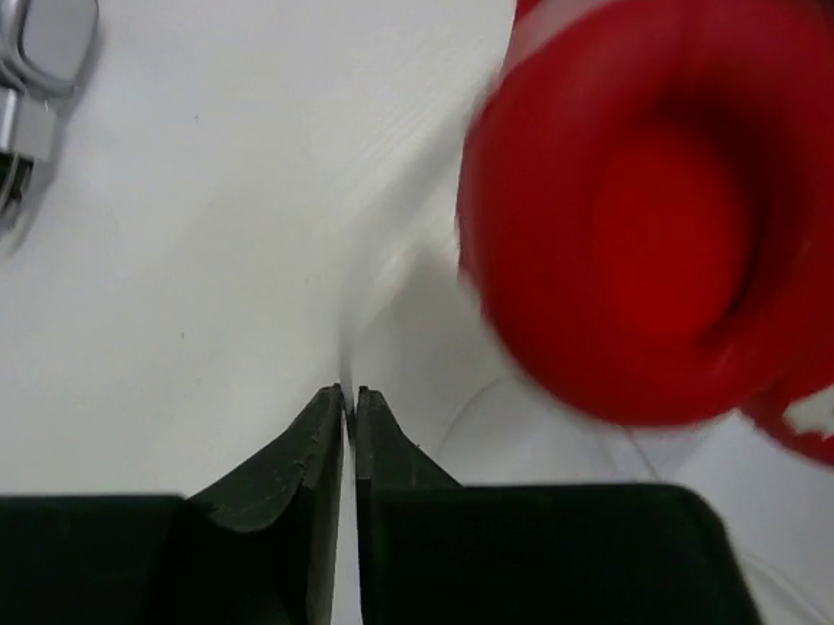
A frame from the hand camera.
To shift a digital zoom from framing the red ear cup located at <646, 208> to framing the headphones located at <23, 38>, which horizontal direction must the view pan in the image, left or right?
left

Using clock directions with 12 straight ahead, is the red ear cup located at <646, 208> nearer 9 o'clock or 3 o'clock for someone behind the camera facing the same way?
3 o'clock

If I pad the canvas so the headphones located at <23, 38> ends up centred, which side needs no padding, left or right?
right

